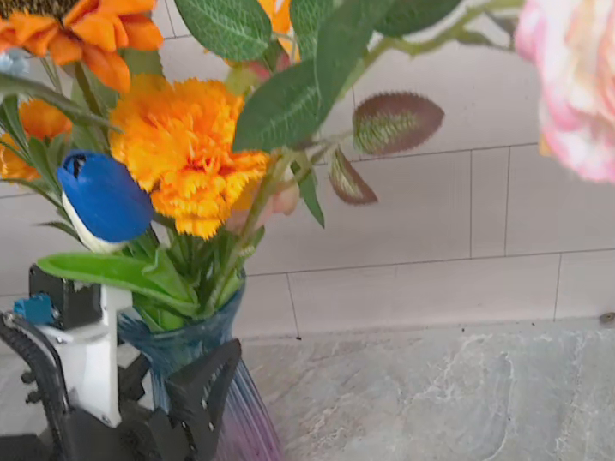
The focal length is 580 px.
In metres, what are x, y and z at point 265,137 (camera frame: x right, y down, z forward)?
(-0.018, -0.036, 0.256)

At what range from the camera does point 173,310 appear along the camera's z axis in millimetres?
340

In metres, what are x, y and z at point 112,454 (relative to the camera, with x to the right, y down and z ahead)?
(-0.110, 0.120, 0.328)

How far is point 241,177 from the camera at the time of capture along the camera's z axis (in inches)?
10.52

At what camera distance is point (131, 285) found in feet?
1.042

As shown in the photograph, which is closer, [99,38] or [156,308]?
[99,38]

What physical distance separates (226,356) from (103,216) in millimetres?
139

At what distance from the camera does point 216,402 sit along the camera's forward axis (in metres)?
0.354

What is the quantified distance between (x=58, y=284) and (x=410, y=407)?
0.374 metres

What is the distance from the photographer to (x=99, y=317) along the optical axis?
0.323 m

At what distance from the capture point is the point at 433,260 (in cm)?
63.7

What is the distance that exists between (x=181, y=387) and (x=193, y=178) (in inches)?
5.43

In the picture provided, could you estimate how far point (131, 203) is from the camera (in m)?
0.267

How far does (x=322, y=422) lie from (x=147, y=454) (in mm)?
257

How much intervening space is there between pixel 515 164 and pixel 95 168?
438 mm

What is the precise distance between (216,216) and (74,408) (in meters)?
0.138

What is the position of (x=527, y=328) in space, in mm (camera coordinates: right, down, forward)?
(246, 104, 623)

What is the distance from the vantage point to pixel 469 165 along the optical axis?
0.582m

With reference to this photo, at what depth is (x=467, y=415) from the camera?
1.786 feet
